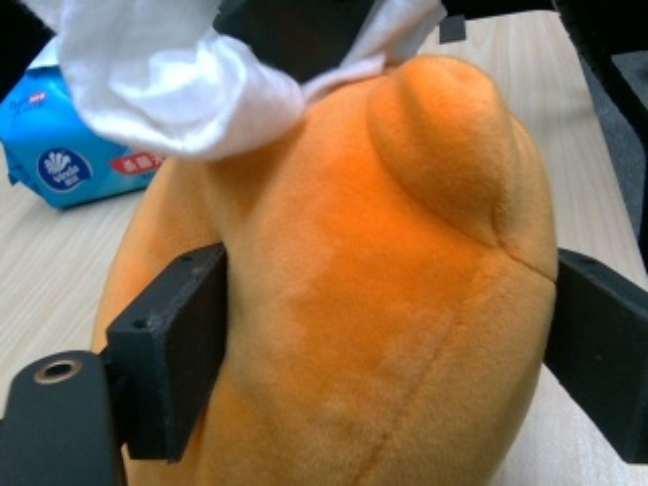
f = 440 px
Q1. Can you tell me which is farther away, the surface at 69,154 or the surface at 345,341?
A1. the surface at 69,154

Q2. In the actual world, the surface at 69,154 is how far from the surface at 345,341?
A2. 26.8 centimetres

Q3. distance from camera to the surface at 47,274?
A3. 26.4 centimetres

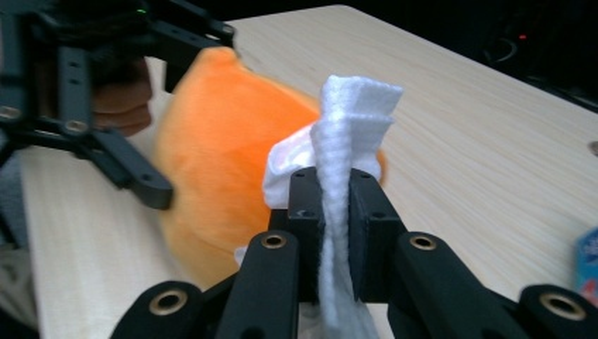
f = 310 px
Q4. Can you tell me which is farther away, the surface at 342,33 or the surface at 474,122?
A4. the surface at 342,33

Q5. In the actual world, the surface at 480,43 is how far from the surface at 474,122?
A5. 140.5 centimetres

Q6. distance from camera to the surface at 502,95?
A6. 41.9 centimetres

